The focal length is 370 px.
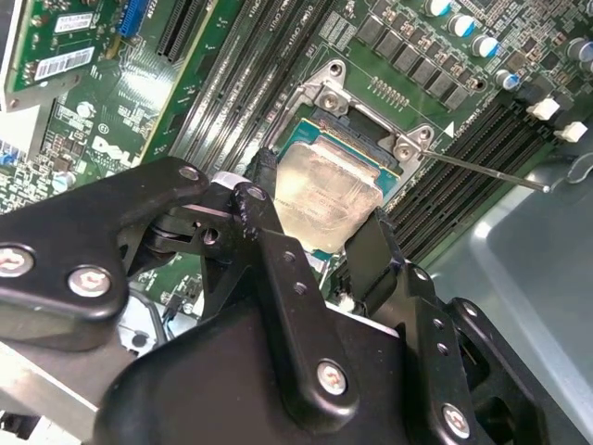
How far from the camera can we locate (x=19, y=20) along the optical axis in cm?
9.8

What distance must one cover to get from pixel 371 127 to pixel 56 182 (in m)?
0.169

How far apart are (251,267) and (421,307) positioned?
4.7 cm

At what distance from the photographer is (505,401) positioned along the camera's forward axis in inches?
3.57

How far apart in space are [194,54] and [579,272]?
0.182 metres

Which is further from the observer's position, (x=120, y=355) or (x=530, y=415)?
(x=530, y=415)

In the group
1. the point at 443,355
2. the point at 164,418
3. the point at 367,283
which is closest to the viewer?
the point at 164,418

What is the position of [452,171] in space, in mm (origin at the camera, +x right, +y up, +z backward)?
(84, 26, -195)

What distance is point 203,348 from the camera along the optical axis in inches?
2.45

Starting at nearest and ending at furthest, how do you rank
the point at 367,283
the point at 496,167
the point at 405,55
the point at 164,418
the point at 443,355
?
the point at 164,418
the point at 443,355
the point at 367,283
the point at 405,55
the point at 496,167

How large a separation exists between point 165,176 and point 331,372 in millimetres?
66

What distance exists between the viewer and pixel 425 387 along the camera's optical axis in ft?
0.234

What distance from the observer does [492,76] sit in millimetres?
170

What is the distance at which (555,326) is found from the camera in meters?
0.151

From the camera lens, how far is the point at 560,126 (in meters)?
0.167

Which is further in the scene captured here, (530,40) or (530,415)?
(530,40)

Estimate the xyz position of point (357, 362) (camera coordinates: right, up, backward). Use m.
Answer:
(0.013, -0.030, -0.077)

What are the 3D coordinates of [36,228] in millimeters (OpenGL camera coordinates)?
(-45, -1, -63)

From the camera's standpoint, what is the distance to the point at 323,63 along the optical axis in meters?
0.168

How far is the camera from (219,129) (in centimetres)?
18.4

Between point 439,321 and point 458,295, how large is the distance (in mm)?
119

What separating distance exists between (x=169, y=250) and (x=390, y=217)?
0.144m
